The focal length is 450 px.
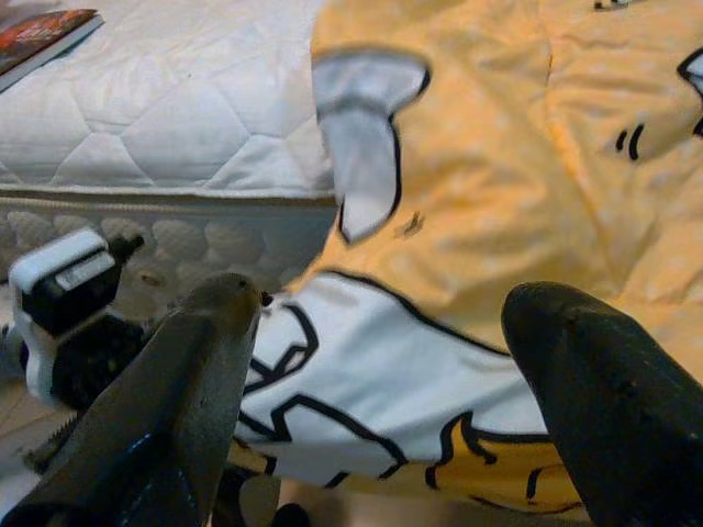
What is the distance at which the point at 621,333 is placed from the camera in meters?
0.072

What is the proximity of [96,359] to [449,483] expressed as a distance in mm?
219

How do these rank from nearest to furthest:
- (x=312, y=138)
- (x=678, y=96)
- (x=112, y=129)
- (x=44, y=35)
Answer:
(x=678, y=96), (x=312, y=138), (x=112, y=129), (x=44, y=35)

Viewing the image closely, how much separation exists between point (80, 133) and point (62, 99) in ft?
0.187

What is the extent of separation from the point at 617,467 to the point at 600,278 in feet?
0.789

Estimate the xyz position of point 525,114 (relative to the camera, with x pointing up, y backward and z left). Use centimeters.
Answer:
(10.4, -31.6, -12.6)

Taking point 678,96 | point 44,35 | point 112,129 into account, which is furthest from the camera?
point 44,35

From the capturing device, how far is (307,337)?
0.817ft

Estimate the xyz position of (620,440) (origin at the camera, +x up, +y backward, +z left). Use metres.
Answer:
(-0.027, -0.066, -0.041)

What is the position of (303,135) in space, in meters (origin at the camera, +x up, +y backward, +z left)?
(0.113, -0.403, 0.041)

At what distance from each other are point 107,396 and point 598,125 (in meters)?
0.356

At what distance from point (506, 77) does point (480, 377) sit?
22.9 cm

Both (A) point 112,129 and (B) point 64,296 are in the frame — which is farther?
(A) point 112,129

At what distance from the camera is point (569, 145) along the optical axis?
31.2 centimetres

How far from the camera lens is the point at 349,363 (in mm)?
238

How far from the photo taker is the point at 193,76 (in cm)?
46.7

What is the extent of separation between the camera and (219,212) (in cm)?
46.2

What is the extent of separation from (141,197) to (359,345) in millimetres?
357

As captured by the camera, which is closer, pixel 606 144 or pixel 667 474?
pixel 667 474

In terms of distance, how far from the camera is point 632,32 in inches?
13.18

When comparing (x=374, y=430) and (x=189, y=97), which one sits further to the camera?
(x=189, y=97)

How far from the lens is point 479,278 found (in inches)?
9.87

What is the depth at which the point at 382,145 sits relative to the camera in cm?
33.1
